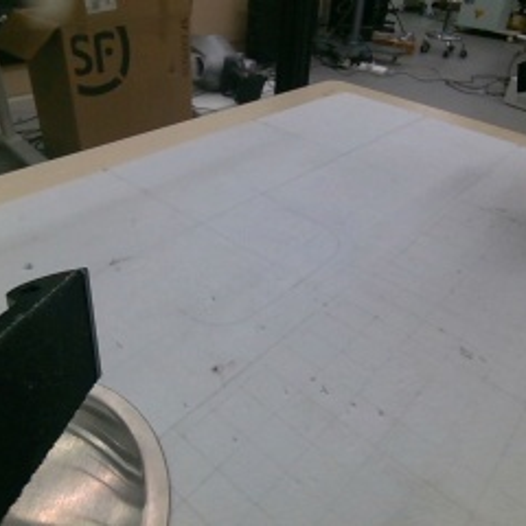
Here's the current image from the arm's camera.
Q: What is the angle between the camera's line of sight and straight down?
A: 55 deg
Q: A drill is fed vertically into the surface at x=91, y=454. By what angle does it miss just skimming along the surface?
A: 89 deg
